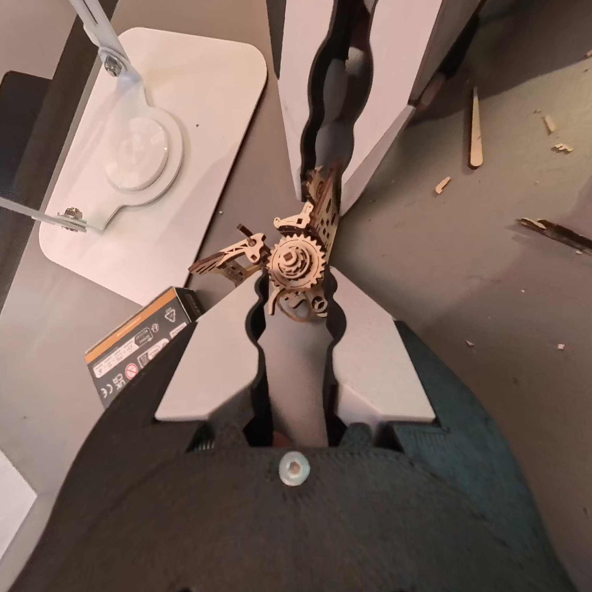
If I drew a straight line from the small wooden model located at <296, 259> to the white base plate located at <179, 128>, how long would it be?
A: 0.168 m B: 0.097 m
A

For the white base plate located at <179, 128> and the small wooden model located at <296, 259>, which is farther from the camera?
A: the small wooden model B: the white base plate
B

How far does the camera sit from the wooden stick located at <475, 128>?
A: 0.033 m B: 0.015 m C: 0.072 m D: 0.157 m
D

Is pixel <303, 362> nearer the camera than pixel <158, 218>, or is it the reverse?
A: pixel <158, 218> B: pixel <303, 362>
B

Pixel <232, 462> and pixel <572, 44>: which of them is farther from the lens?
A: pixel <572, 44> B: pixel <232, 462>
A

